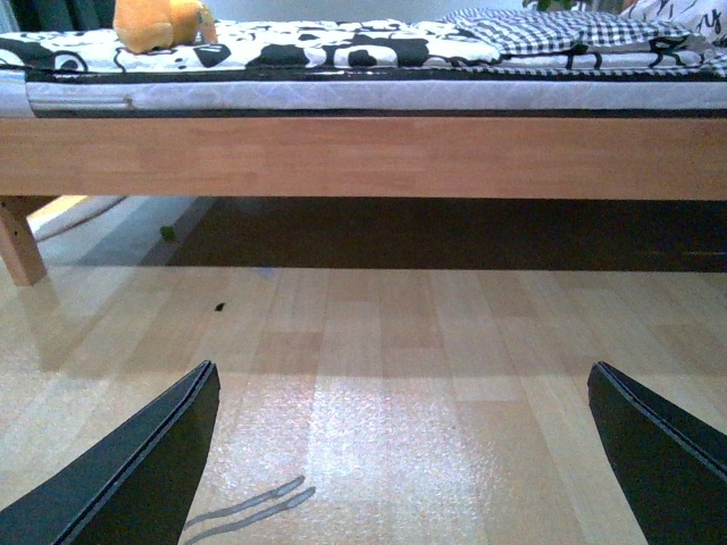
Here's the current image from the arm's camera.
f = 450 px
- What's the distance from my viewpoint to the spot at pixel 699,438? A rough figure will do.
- 8 centimeters
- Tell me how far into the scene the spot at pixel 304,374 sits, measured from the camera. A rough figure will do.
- 89 centimeters
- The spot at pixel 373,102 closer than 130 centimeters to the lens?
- yes
